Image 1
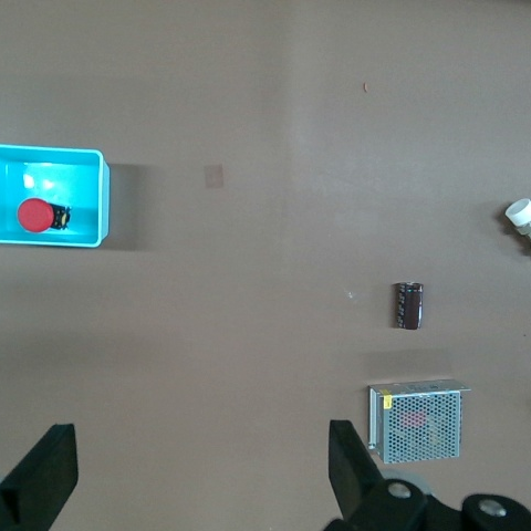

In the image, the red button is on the left.
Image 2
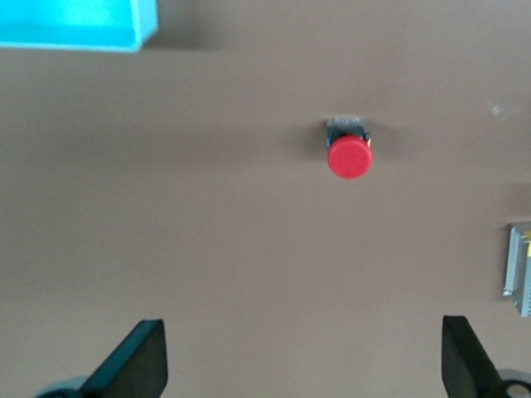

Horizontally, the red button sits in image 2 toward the right.
